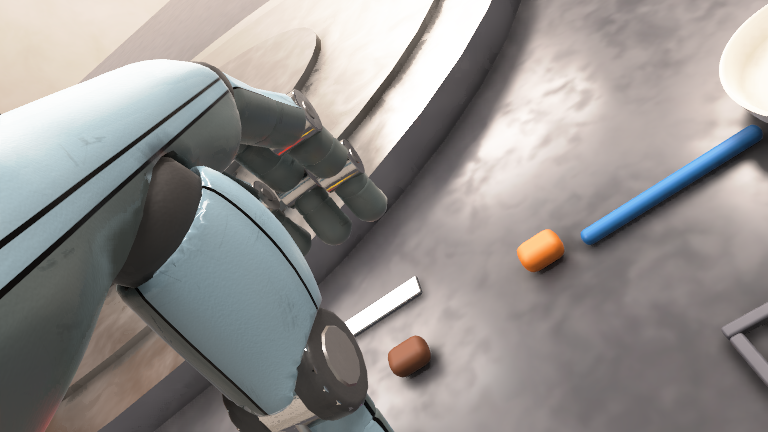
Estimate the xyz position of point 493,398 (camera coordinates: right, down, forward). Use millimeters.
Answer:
(76, 127, 415)

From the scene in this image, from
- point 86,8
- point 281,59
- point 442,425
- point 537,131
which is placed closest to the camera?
point 442,425

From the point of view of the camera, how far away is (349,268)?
0.60m

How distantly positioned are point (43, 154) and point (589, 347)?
14.82 inches

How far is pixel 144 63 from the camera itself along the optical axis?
5.24 inches

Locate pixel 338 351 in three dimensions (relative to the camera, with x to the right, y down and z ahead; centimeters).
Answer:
(-1.0, 2.8, 12.5)

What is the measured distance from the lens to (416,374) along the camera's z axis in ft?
1.54

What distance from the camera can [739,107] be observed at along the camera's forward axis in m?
0.44

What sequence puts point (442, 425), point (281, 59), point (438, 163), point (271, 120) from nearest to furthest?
point (271, 120) → point (442, 425) → point (438, 163) → point (281, 59)

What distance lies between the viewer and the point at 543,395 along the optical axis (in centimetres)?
39.4

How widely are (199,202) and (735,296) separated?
0.35 m

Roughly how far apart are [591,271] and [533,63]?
0.915 feet

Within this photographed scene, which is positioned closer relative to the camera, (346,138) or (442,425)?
(442,425)

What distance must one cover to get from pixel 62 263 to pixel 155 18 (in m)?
2.39

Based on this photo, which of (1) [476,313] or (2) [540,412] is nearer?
(2) [540,412]

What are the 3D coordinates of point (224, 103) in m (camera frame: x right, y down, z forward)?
(-0.037, -0.026, 0.138)

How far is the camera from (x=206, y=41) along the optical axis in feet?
5.00

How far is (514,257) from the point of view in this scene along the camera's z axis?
1.577 ft

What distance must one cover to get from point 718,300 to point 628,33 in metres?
0.30

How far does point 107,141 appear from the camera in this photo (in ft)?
0.30

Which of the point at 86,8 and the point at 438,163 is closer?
the point at 438,163

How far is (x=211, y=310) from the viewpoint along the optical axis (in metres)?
0.10

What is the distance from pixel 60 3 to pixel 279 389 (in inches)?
156.64
